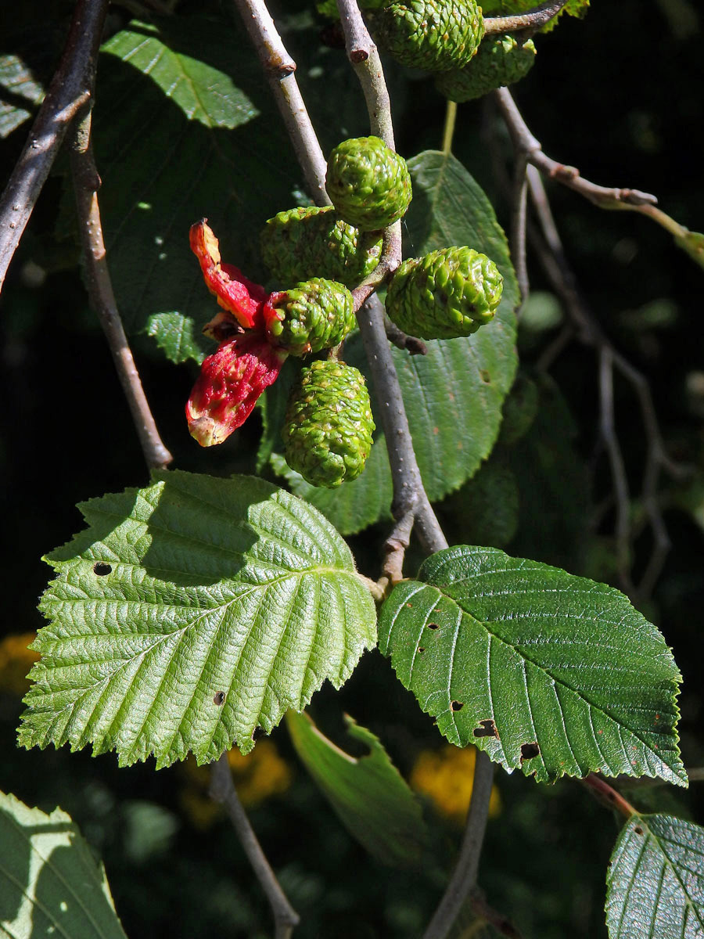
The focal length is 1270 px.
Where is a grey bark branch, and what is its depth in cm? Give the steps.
Position in the image: (107, 292)
Edges: (88, 106), (149, 466)
Size in the image = sqrt((149 - 88)^2 + (466 - 106)^2) = 365 px
Physical size ≈ 6.2 cm
Depth = focal length * physical size / size in the image = 1270 * 6.2 / 365 = 21.6 cm
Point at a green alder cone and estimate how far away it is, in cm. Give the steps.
Position in the image: (328, 424)
Edges: (324, 485), (333, 361)
Size in the image = sqrt((333 - 324)^2 + (485 - 361)^2) = 124 px
Physical size ≈ 1.9 cm
Depth = focal length * physical size / size in the image = 1270 * 1.9 / 124 = 19.5 cm
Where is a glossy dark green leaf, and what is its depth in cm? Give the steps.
Position in the image: (534, 667)
Edges: (390, 596), (675, 737)
Size in the image = sqrt((675 - 390)^2 + (737 - 596)^2) = 318 px
Physical size ≈ 5.0 cm
Depth = focal length * physical size / size in the image = 1270 * 5.0 / 318 = 20.0 cm
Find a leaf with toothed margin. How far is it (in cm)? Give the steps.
Position in the image: (192, 620)
Edges: (25, 696), (346, 550)
Size in the image = sqrt((346 - 25)^2 + (696 - 550)^2) = 353 px
Physical size ≈ 5.7 cm
Depth = focal length * physical size / size in the image = 1270 * 5.7 / 353 = 20.5 cm
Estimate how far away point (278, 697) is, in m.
0.20
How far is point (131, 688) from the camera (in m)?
0.20
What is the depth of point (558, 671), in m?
0.20
